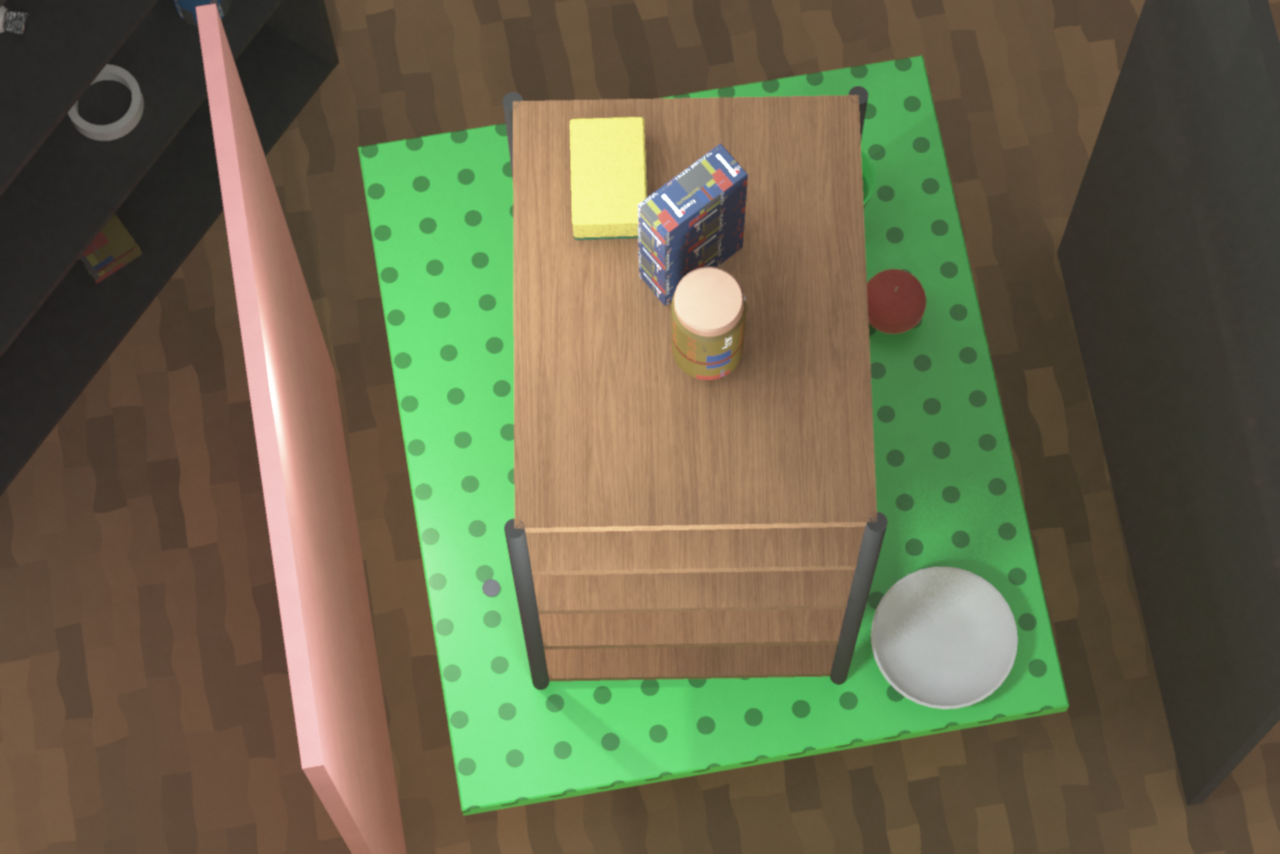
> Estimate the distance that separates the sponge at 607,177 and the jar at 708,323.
approx. 0.2 meters
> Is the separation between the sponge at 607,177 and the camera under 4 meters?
yes
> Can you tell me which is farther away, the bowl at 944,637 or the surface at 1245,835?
the surface at 1245,835
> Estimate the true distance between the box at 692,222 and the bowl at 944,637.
approx. 0.8 meters
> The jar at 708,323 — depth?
approx. 2.5 meters
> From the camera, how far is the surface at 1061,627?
approx. 3.9 meters
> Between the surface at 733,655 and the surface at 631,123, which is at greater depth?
the surface at 733,655
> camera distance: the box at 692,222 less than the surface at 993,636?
yes
